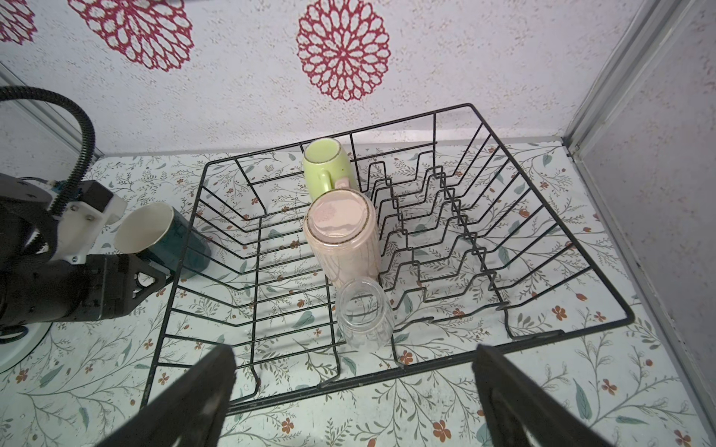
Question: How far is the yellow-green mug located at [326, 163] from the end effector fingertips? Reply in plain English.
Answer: Distance from the fingertips to the yellow-green mug located at [326, 163]: 29cm.

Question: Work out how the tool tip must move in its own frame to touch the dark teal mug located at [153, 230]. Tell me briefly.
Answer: You'd move 30cm to the left, 10cm down and 27cm forward.

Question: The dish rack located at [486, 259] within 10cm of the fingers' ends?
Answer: No.

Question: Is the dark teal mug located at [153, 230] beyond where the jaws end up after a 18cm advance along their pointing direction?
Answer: Yes.

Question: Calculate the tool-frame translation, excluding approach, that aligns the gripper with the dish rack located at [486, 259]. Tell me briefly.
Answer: The gripper should go 20cm to the right and 14cm down.

